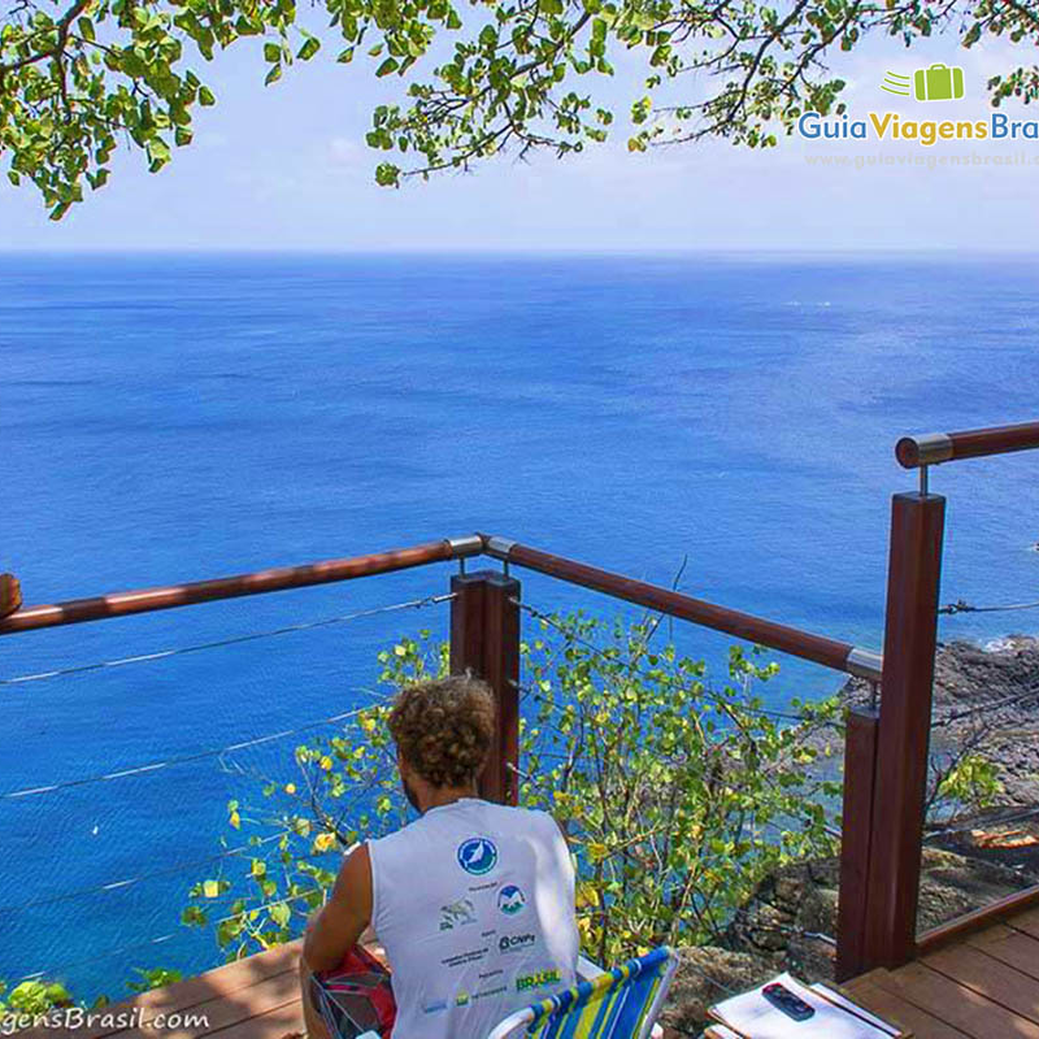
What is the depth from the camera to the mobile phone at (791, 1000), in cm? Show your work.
Opposite edges: (766, 986), (810, 1018)
True span parallel to the image plane ≈ 11.1 cm
Apparent span = sqrt((810 - 766)^2 + (1018 - 986)^2) = 54 px
Focal length ≈ 1310 px
Depth = focal length * true span / apparent span = 1310 * 11.1 / 54 = 269.3 cm
